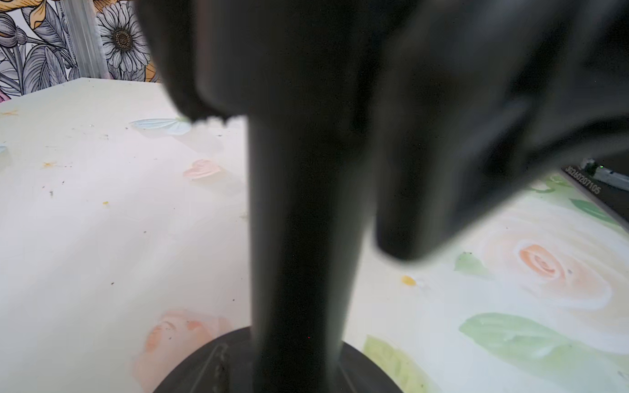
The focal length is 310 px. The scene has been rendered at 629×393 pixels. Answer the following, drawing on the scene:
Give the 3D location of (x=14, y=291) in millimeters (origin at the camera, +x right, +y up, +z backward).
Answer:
(-169, -50, -152)

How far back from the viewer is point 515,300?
19.0cm

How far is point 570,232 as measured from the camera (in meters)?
0.25

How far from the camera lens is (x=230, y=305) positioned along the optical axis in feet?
0.54

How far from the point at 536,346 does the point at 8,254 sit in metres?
0.31

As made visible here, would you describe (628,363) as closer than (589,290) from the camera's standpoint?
Yes

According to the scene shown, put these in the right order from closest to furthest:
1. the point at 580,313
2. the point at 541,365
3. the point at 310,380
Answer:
the point at 310,380 → the point at 541,365 → the point at 580,313

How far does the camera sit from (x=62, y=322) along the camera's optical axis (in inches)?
5.57

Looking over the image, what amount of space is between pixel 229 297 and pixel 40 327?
9.5cm

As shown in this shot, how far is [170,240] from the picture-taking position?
20.0 centimetres

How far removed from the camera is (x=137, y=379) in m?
0.13

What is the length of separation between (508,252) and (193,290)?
206 mm

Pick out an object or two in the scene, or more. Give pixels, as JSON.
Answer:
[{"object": "upright pole", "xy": [302, 232]}]

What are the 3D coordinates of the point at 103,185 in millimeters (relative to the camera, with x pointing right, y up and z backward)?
(-185, 9, -246)

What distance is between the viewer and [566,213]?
0.900ft

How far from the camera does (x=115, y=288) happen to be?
162 mm

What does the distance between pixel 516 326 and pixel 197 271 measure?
175 millimetres

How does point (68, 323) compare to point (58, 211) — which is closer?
point (68, 323)
